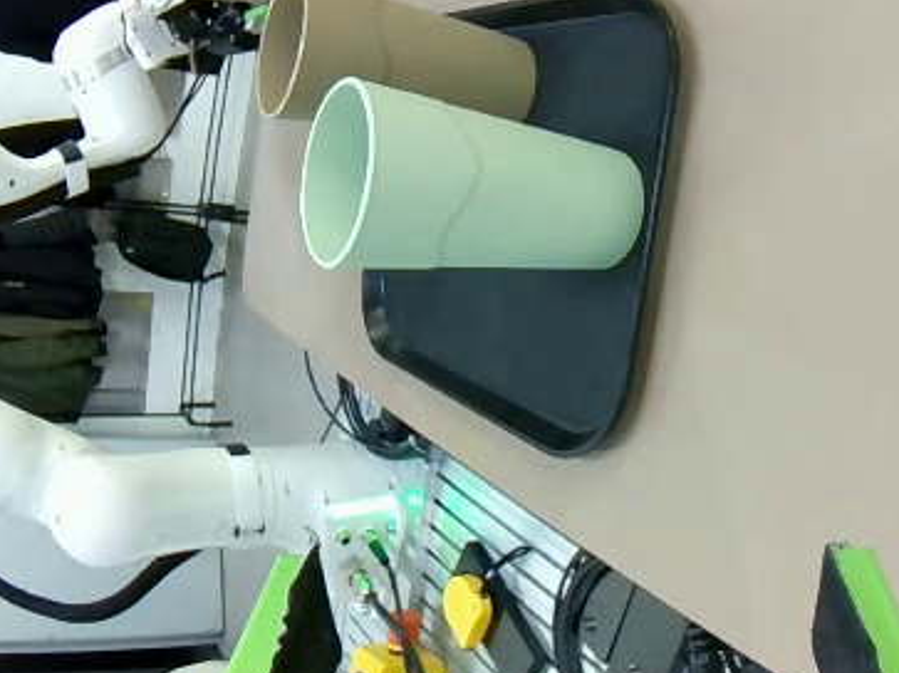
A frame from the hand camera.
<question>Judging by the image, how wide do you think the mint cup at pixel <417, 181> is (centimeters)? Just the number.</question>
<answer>7.2</answer>
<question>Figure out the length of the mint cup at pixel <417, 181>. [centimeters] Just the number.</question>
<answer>17.0</answer>
